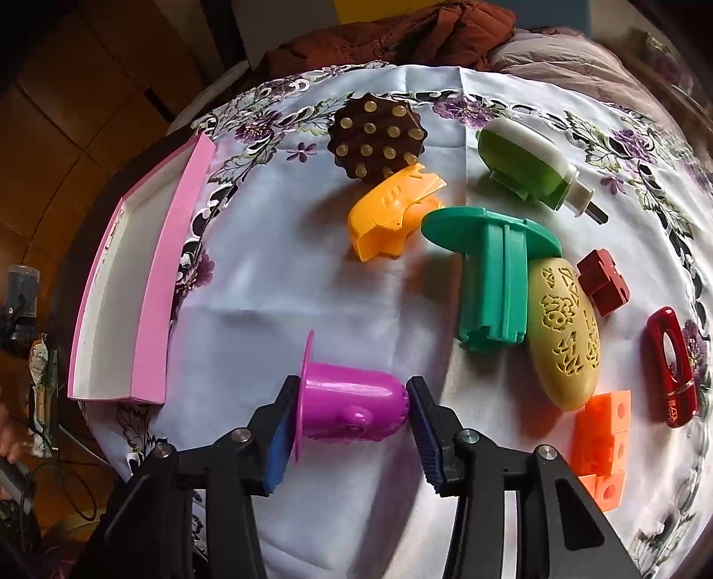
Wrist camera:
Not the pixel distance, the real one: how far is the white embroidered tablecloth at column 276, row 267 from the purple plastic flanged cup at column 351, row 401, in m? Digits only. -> 0.105
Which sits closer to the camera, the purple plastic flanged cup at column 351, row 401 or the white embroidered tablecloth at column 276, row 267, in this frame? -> purple plastic flanged cup
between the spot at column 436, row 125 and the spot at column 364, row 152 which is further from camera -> spot at column 436, row 125
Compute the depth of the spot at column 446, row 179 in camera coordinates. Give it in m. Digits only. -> 0.162
